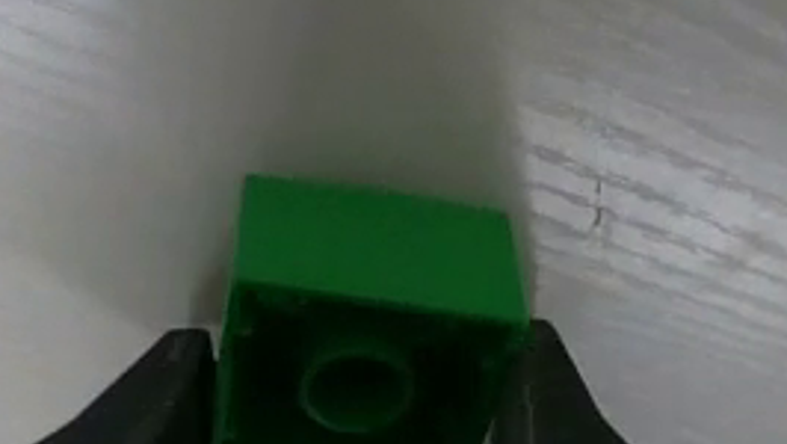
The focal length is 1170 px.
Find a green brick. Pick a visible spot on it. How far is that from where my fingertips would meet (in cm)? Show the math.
Where the fingertips would meet: pixel (292, 360), depth ~ 14.9 cm
Green brick: pixel (377, 321), depth ~ 13.0 cm
Forward = object depth - fingertip depth = 13.0 - 14.9 = -1.9 cm
Right of the fingertips ~ 1.0 cm
Down from the fingertips ~ -0.7 cm
Total distance = sqrt(forward**2 + right**2 + down**2) = sqrt((-1.9)**2 + 1.0**2 + (-0.7)**2) = 2.3 cm
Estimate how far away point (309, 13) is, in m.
0.125
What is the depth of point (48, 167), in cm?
13.7
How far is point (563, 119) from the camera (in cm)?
13.4
